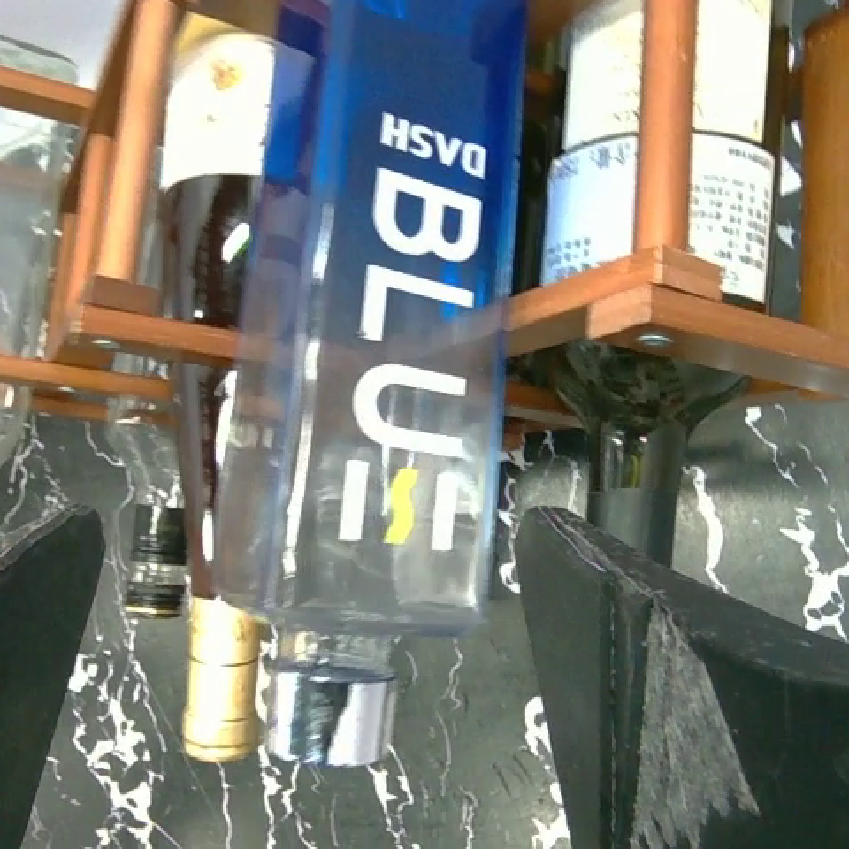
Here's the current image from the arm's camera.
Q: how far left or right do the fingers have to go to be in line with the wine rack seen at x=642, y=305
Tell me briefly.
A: Looks like 72 mm to the right.
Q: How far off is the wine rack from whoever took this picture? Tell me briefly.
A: The camera is 165 mm from the wine rack.
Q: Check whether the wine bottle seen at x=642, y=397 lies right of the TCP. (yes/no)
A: Yes.
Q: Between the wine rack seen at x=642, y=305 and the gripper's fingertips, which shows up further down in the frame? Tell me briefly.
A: The gripper's fingertips are further down in the frame.
